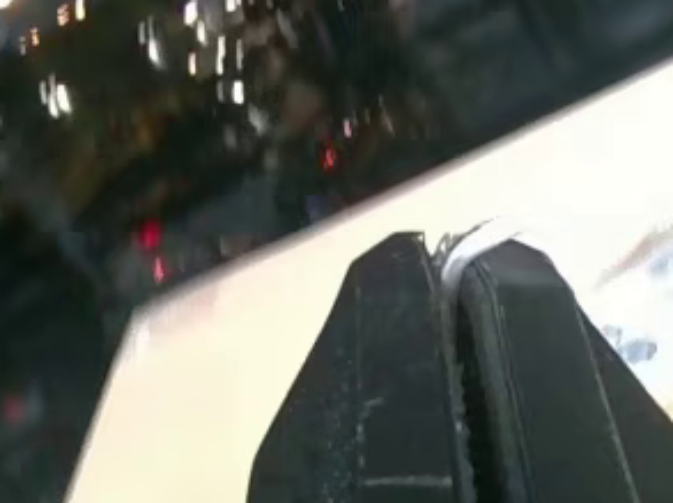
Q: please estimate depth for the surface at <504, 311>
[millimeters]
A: 76
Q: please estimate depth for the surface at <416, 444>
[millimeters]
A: 66
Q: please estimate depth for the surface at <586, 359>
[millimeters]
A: 73
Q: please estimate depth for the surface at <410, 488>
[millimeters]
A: 63
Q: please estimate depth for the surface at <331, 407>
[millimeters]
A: 71
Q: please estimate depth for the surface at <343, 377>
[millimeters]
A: 73
